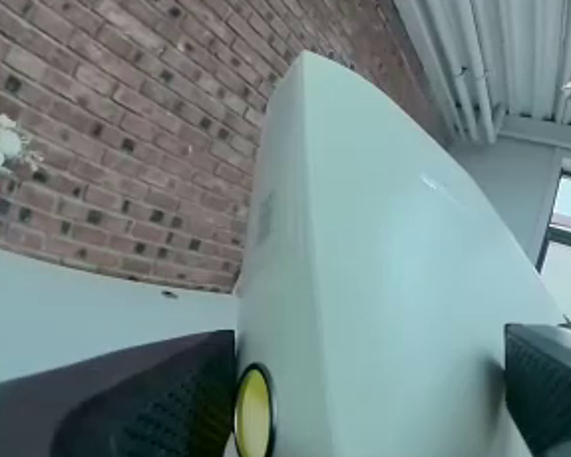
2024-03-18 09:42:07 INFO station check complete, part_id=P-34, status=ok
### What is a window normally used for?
Letting in light and seeing outside

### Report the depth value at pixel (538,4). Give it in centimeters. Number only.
108.8

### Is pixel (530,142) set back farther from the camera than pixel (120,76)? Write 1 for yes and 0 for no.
1

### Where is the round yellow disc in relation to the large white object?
The yellow disc is next to the lower left part of the large white object.

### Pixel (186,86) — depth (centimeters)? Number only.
95.2

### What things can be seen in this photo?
Brick wall, large white object, dark gripper fingers, yellow disc, white flowers, ceiling, window

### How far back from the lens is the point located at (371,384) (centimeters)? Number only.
8.1

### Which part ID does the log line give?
The log line gives the part ID as P-34.

